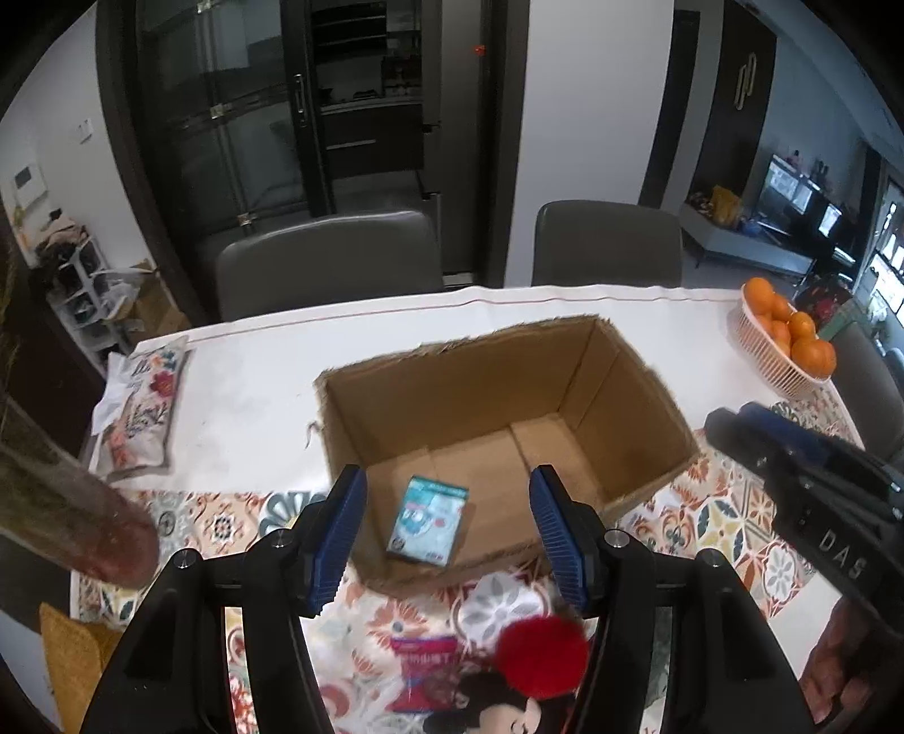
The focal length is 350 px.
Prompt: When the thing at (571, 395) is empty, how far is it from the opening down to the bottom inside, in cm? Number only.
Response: 14.5

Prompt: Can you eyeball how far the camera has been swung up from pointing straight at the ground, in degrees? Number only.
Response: 40

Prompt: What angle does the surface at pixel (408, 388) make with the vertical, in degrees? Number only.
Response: 3

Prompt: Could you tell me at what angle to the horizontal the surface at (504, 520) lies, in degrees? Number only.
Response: 3

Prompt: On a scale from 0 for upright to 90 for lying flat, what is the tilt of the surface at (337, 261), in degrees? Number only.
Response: 26

